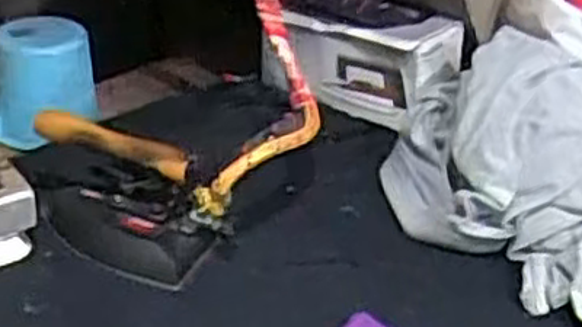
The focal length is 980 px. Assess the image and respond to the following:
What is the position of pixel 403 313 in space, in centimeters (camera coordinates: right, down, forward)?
(11.2, 14.8, 96.2)

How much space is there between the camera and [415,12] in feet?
4.037

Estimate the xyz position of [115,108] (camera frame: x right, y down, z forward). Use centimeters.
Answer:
(-22.4, -7.1, 125.3)

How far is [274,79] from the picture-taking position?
1273mm

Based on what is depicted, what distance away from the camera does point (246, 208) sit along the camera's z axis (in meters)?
1.054

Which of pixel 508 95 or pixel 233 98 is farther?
pixel 233 98

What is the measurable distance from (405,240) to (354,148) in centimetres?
14.3

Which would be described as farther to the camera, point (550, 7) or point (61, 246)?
point (550, 7)

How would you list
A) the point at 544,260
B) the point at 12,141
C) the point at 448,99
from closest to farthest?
the point at 544,260
the point at 448,99
the point at 12,141

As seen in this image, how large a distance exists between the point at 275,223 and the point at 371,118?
8.90 inches

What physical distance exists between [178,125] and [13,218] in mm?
325

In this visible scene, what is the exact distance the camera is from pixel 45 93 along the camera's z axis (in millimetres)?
1190

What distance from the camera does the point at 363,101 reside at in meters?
1.206

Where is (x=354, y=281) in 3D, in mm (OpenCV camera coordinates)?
(64, 120, 989)

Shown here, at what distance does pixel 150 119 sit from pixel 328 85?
0.224 metres

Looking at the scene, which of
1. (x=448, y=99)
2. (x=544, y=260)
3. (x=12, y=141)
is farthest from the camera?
(x=12, y=141)

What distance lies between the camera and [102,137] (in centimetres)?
95.0

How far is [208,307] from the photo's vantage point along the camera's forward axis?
0.968 m

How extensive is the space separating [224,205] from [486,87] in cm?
30.3

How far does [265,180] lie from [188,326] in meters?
0.199

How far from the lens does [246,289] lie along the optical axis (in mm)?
977

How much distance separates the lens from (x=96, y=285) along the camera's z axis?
95.3cm

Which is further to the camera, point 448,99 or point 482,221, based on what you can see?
point 448,99
